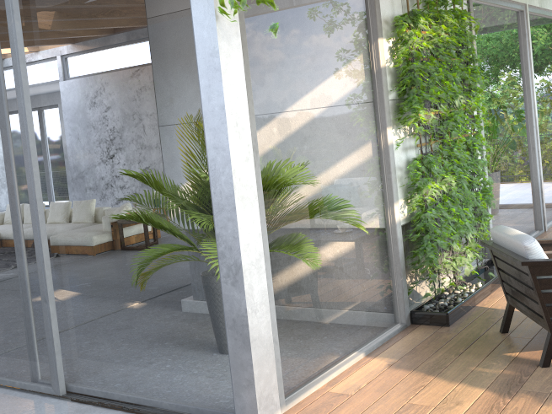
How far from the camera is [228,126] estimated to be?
152 inches

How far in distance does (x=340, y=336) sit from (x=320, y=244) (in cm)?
64

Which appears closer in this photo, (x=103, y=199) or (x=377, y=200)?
(x=103, y=199)

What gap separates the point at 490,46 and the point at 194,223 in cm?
471

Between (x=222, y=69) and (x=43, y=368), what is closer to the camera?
(x=222, y=69)

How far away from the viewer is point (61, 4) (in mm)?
4508

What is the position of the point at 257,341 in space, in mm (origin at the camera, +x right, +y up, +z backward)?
(-100, -714, -4018)

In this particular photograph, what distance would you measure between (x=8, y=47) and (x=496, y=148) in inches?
197

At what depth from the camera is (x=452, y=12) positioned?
631 cm

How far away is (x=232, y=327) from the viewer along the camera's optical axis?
402 centimetres

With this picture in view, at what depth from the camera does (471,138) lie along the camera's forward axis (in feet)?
21.3

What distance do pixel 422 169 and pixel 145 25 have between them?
242 cm

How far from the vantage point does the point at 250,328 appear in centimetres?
397

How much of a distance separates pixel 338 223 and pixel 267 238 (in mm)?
884

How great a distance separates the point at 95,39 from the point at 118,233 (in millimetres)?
1177

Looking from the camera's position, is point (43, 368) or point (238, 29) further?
point (43, 368)

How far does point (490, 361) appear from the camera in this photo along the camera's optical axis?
15.6ft

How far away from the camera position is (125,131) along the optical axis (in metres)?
4.37

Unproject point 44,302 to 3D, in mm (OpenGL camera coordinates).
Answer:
(-1516, -622, -4865)

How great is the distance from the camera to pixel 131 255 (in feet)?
14.7

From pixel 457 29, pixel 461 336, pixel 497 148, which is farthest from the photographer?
pixel 497 148

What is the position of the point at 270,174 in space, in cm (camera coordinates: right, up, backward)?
(-3, 18, -426)

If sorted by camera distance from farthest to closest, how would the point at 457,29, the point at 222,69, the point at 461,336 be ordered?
the point at 457,29, the point at 461,336, the point at 222,69
